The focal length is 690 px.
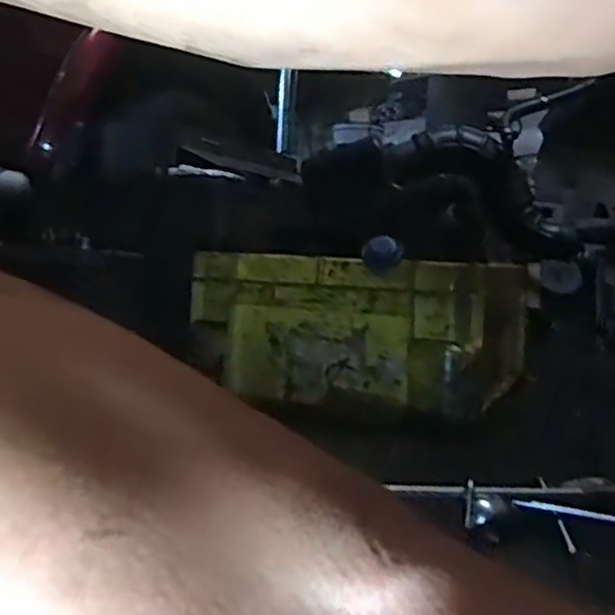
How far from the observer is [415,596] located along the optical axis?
0.489 feet

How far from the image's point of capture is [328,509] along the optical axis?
160 millimetres

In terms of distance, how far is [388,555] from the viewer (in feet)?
0.508

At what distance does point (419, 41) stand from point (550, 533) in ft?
1.471

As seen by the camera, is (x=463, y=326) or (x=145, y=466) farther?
(x=463, y=326)

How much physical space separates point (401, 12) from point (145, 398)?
0.113 m

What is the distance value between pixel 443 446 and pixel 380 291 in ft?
0.640

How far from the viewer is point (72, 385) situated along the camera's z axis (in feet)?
0.489

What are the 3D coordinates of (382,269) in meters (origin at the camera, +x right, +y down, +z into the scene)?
(0.092, -0.049, 0.837)

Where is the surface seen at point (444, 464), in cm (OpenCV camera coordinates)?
(16.0, 17.4, 81.8)

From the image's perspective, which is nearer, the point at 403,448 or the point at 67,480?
the point at 67,480

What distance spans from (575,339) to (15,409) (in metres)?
1.634

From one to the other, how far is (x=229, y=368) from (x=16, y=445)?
0.797 m

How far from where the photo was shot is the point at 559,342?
5.266 feet

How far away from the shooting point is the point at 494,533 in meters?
0.528

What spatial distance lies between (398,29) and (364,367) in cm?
72.5

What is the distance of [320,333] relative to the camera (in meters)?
0.904

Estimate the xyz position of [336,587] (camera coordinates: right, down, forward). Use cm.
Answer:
(0.7, 5.4, 15.0)

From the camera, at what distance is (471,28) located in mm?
175

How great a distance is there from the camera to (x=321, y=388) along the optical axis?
90.7 centimetres
